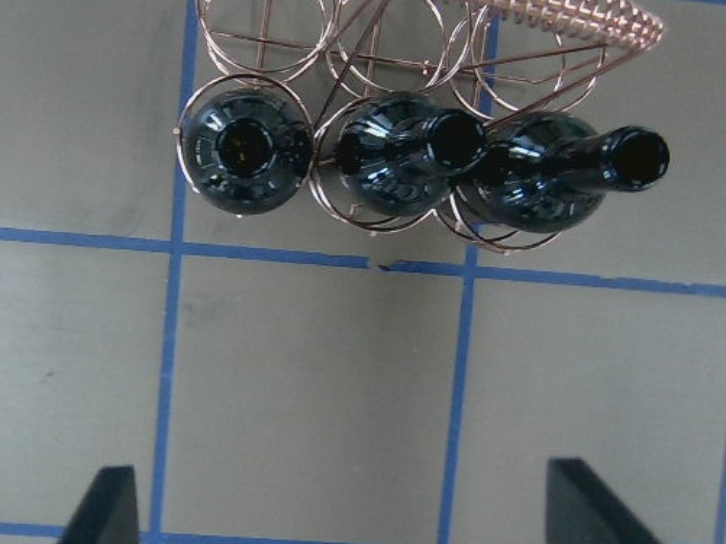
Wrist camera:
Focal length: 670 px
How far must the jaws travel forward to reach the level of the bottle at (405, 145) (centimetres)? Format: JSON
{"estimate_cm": 18.1}
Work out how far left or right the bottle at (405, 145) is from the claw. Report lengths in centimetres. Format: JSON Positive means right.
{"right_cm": 4.6}
